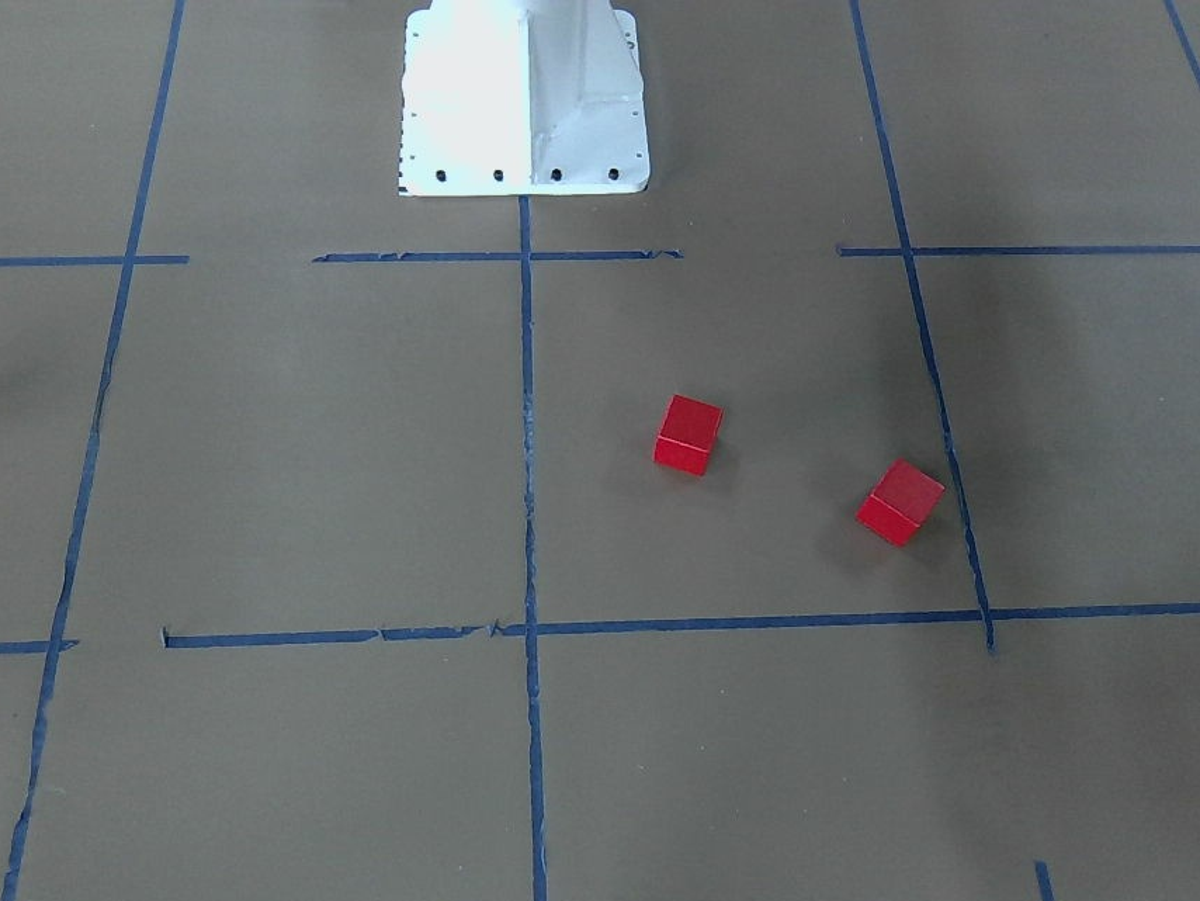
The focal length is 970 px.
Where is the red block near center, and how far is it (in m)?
(687, 436), 0.862 m
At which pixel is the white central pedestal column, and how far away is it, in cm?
(499, 96), 100.2 cm
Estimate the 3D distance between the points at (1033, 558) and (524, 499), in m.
0.466
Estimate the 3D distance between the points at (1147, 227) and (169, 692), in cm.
108.7
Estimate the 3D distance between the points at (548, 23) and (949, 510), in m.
0.594
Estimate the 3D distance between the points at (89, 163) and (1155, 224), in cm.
114.5
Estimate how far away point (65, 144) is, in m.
1.028
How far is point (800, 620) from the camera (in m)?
0.850
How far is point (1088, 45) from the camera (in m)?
1.164
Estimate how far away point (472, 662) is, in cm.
82.1
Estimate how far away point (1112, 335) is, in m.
0.992
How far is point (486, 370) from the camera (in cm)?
94.0
